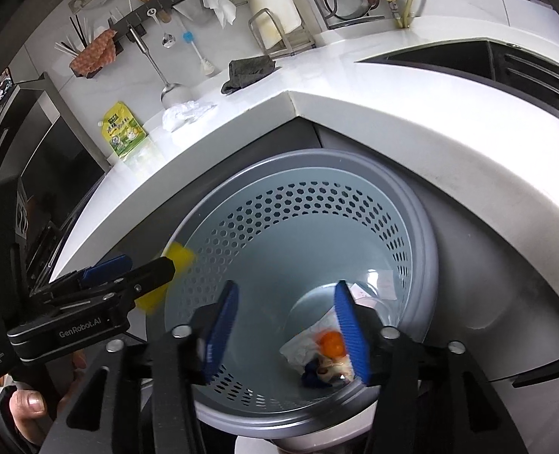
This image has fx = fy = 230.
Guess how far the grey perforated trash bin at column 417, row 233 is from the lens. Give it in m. 0.13 metres, roughly.
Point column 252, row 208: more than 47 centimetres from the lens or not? no
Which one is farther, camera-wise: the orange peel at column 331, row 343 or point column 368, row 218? Farther: the orange peel at column 331, row 343
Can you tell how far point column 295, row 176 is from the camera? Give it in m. About 0.27 metres.
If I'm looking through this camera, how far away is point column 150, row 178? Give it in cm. Somewhere near 24 centimetres.
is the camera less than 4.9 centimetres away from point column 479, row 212 no
